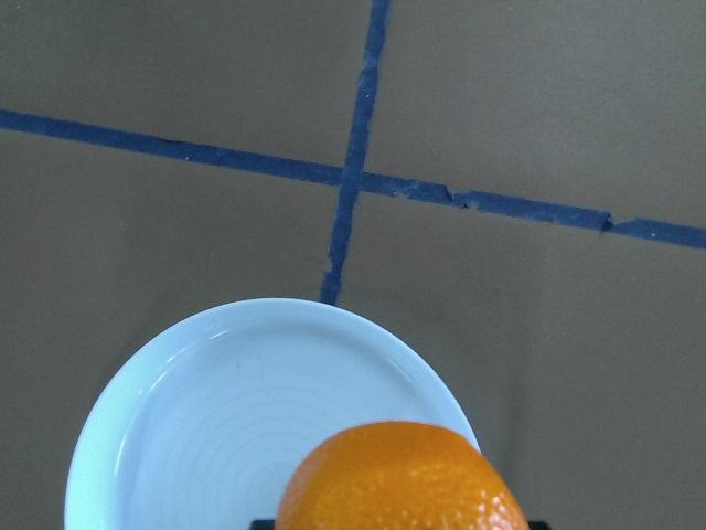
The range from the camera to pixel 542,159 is 0.262 metres.
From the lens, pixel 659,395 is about 0.246 metres away.
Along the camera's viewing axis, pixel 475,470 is 0.156 metres out.
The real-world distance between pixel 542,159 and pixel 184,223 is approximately 0.190 metres.
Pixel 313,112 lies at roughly 0.273 metres from the camera.
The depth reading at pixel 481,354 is 0.254 metres.
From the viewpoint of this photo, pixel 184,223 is 0.272 metres away.
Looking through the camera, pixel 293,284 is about 0.264 metres away.
